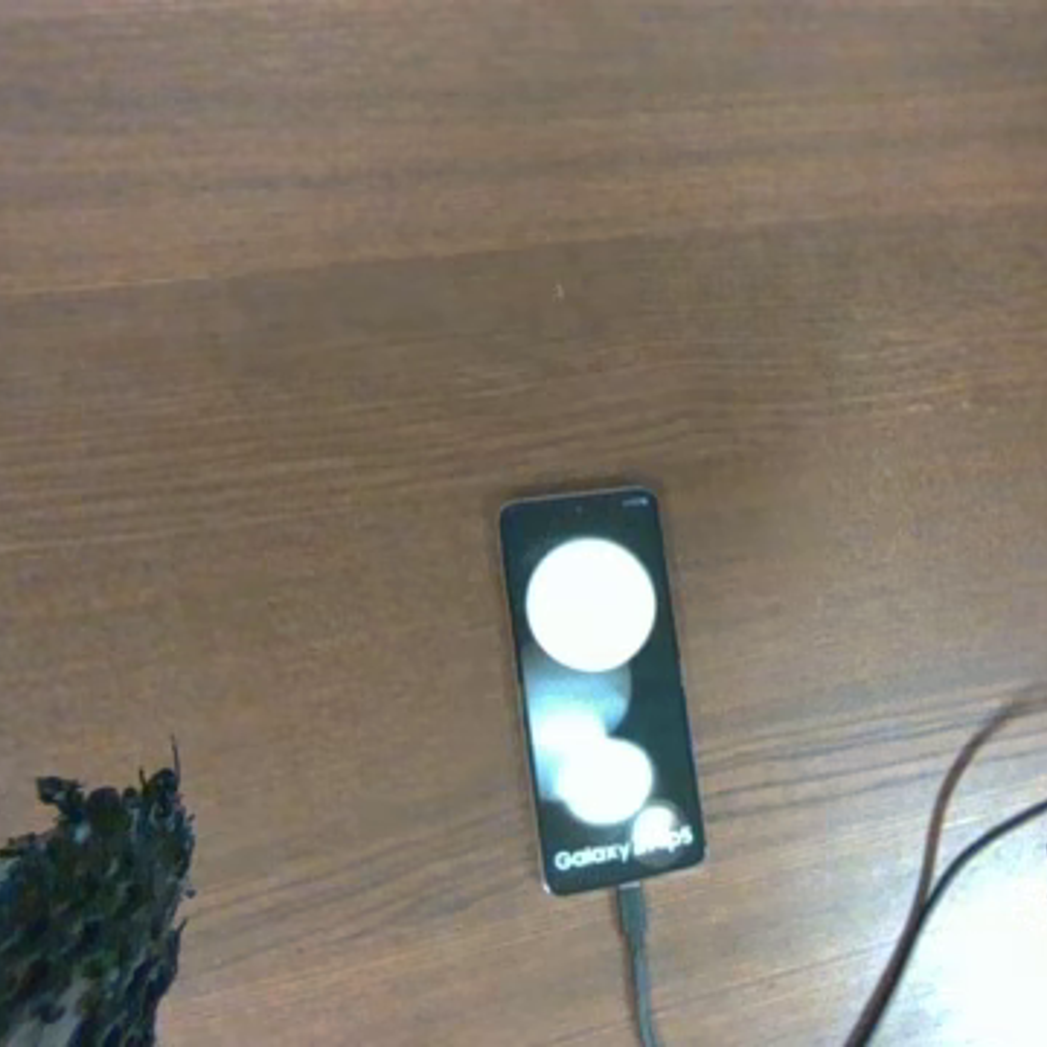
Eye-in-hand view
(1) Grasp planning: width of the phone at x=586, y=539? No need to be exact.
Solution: approximately 7 centimetres
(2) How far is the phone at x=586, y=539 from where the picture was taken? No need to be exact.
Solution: approximately 41 centimetres
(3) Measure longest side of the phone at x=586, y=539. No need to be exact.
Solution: approximately 16 centimetres
